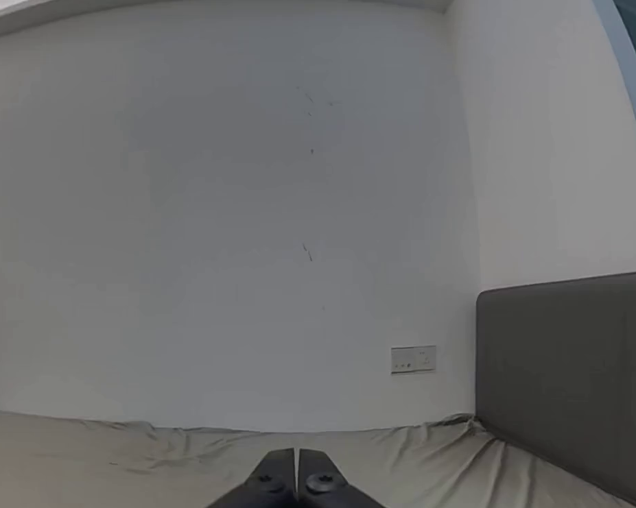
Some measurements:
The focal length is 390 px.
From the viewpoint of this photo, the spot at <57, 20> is 1.4m away.
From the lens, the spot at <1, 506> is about 0.5m away.
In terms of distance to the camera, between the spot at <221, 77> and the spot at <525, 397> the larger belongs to the spot at <221, 77>.
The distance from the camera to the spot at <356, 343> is 1.4m.
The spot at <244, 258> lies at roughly 1.4m from the camera.
